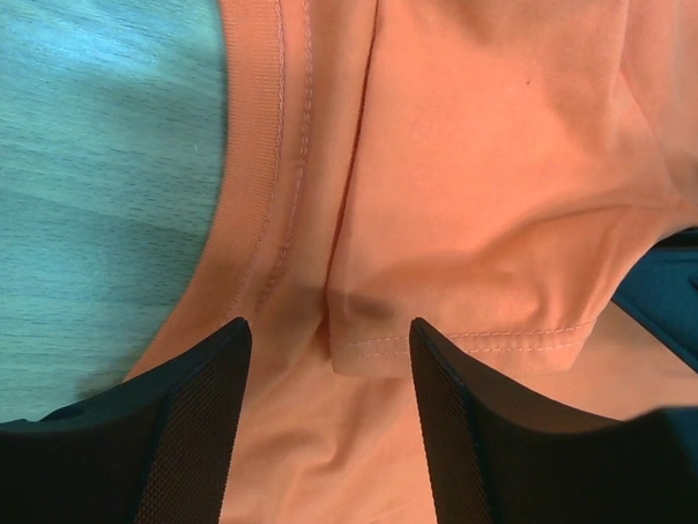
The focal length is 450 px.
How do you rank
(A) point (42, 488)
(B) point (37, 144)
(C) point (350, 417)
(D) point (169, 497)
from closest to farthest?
(A) point (42, 488), (D) point (169, 497), (B) point (37, 144), (C) point (350, 417)

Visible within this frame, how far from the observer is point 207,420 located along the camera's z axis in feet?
0.334

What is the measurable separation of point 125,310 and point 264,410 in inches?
2.60

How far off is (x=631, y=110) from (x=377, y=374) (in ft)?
0.487

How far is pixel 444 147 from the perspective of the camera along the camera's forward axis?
160 millimetres

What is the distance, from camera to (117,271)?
0.145 meters

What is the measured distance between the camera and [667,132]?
0.657 feet

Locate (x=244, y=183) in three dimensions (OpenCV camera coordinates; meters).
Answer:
(-0.035, -0.026, 0.150)

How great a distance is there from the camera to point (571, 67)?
0.163 meters

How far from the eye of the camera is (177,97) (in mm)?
136

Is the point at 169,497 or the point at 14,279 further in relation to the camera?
the point at 14,279

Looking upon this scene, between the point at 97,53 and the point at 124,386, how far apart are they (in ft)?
0.311

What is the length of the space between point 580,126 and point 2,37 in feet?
0.628

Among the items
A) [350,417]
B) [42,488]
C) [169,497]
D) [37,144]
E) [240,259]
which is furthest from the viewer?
[350,417]

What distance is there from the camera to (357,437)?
0.652 feet

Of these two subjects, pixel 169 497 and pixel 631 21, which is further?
pixel 631 21

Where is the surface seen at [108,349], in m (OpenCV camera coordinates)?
(-0.082, 0.030, 0.151)

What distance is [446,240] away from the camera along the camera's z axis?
0.566 feet

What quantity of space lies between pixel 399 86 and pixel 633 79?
0.347 feet

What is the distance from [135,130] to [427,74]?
93mm

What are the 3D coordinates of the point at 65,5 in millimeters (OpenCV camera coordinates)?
(-76, -69, 121)

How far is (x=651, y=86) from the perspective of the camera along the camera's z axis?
186mm
